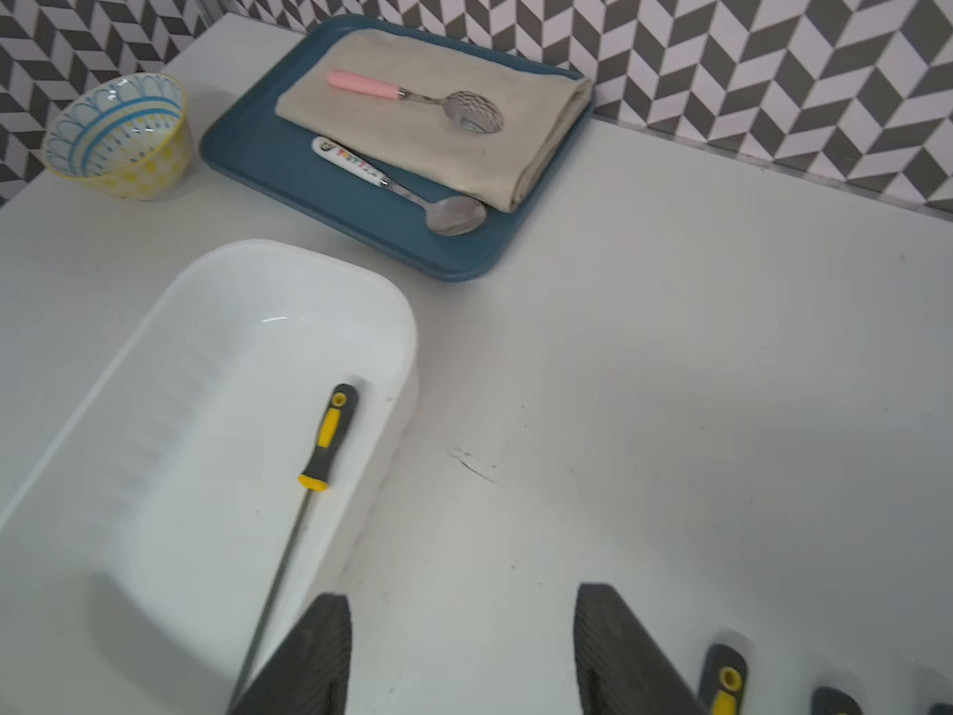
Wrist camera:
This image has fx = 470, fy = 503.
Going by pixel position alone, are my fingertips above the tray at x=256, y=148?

No.

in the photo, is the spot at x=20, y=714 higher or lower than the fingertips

In the photo, the spot at x=20, y=714 appears lower than the fingertips.

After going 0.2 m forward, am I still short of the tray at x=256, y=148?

Yes

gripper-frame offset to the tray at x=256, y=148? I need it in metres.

In the gripper's own frame, the offset from the fingertips to the tray at x=256, y=148 is 0.155 m left, 0.037 m up and 0.380 m forward.

